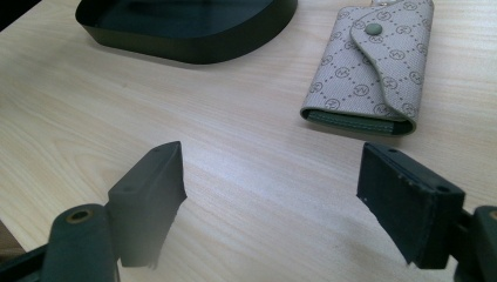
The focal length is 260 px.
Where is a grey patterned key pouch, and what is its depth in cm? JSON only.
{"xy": [362, 98], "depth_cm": 14.8}
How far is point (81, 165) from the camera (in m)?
0.211
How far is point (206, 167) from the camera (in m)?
0.177
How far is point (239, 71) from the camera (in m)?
0.220
